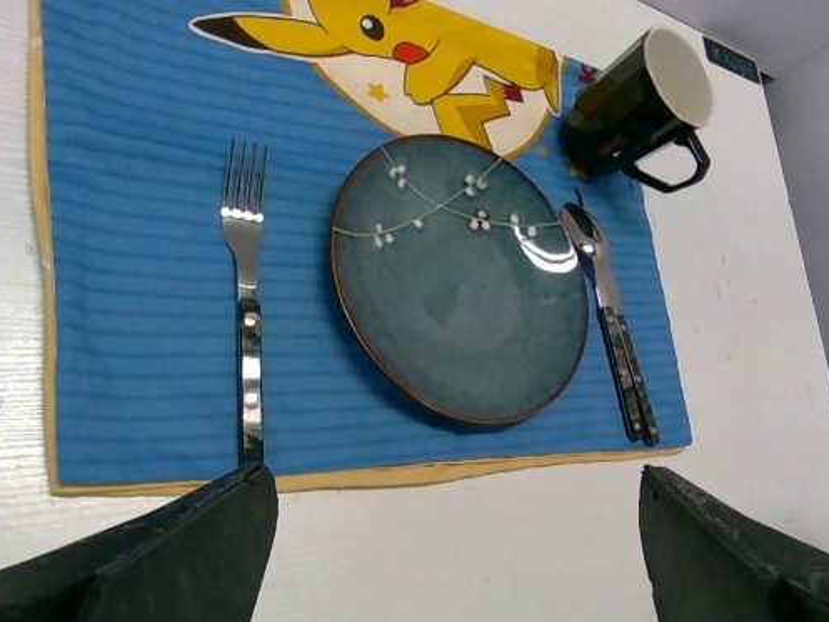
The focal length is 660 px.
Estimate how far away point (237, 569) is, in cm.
12.7
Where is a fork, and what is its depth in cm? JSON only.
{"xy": [244, 175], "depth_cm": 40.4}
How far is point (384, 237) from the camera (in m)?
0.444
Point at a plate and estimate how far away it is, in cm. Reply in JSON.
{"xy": [454, 265], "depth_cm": 47.6}
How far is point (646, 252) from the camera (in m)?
0.610
